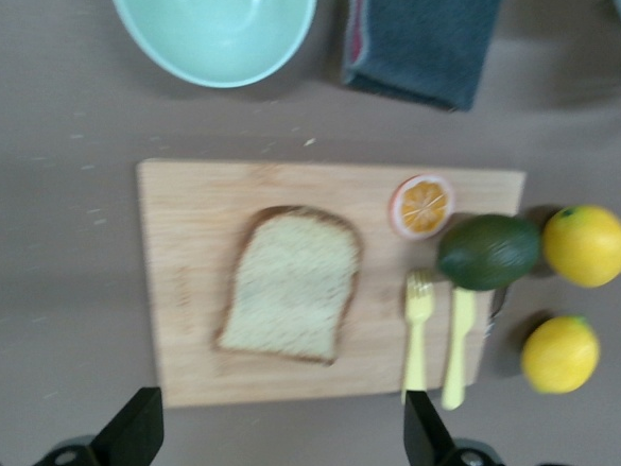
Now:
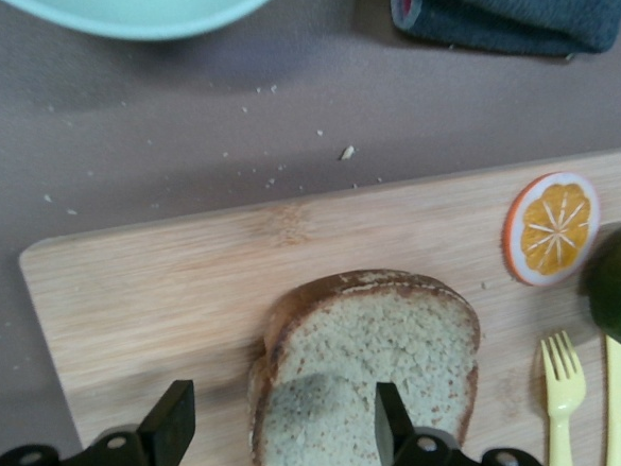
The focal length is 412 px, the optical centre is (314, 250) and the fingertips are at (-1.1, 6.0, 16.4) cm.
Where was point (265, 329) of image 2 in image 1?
[247, 225]
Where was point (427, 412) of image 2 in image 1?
[325, 290]
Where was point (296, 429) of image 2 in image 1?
[252, 279]
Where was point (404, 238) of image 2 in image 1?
[332, 193]
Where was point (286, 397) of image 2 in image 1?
[249, 260]
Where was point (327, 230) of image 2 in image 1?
[288, 181]
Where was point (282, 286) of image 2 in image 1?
[260, 205]
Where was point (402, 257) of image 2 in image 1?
[329, 204]
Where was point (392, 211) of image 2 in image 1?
[326, 177]
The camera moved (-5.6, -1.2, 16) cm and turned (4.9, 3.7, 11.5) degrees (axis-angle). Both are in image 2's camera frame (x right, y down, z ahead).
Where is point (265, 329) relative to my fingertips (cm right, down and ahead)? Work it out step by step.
Same point in image 1: (247, 225)
Lens distortion: small
Corrected for the turn = (247, 225) rotated by (-4.9, -3.7, -11.5) degrees = (219, 277)
Shift in y = 277 - 329 = -52 px
Pixels from centre = 277 - 250 = 27 px
Depth = (focal length * move down - pixels from centre * move ahead) / shift = (412 * (-1.2) - 27 * 16) / (-52) = (-494.4 - 432) / (-52) = -926.4 / (-52) = 17.8 cm
Right of the camera = (x - centre x) * depth / focal length = (265 - 314) * 17.8 / 412 = -2.1 cm
Down from the camera = (y - centre y) * depth / focal length = (329 - 250) * 17.8 / 412 = 3.4 cm
Offset = (right, down, depth) - fingertips = (-2.1, 3.4, 17.8) - (-1.1, 6.0, 16.4) = (-1.0, -2.6, 1.4) cm
Would closing now pinch that exact spot? no
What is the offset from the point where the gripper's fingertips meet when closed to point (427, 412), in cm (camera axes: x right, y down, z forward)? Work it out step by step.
Same point in image 1: (325, 290)
Lens distortion: small
Corrected for the turn = (325, 290) rotated by (-4.9, -3.7, -11.5) degrees = (310, 325)
Shift in x = 310 - 427 = -117 px
Pixels from centre = 310 - 314 = -4 px
Depth = (focal length * move right - pixels from centre * move ahead) / shift = (412 * (-5.6) - (-4) * 16) / (-117) = (-2307.2 - (-64)) / (-117) = -2243.2 / (-117) = 19.2 cm
Right of the camera = (x - centre x) * depth / focal length = (427 - 314) * 19.2 / 412 = 5.3 cm
Down from the camera = (y - centre y) * depth / focal length = (412 - 250) * 19.2 / 412 = 7.5 cm
Offset = (right, down, depth) - fingertips = (5.3, 7.5, 19.2) - (-1.1, 6.0, 16.4) = (6.4, 1.5, 2.8) cm
Would closing now pinch that exact spot? no
